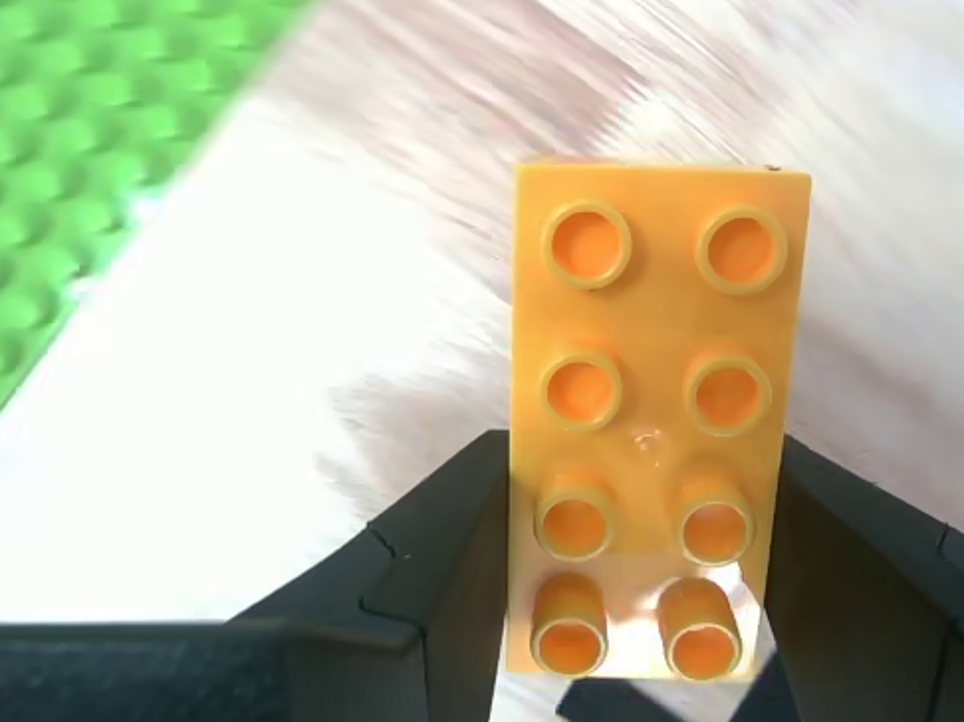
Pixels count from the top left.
Find the true width of the yellow brick. [m] Round it.
Answer: Around 0.03 meters across.
Please report the distance between the lens and the yellow brick. [m] Round it.
Answer: The depth is 0.09 meters.
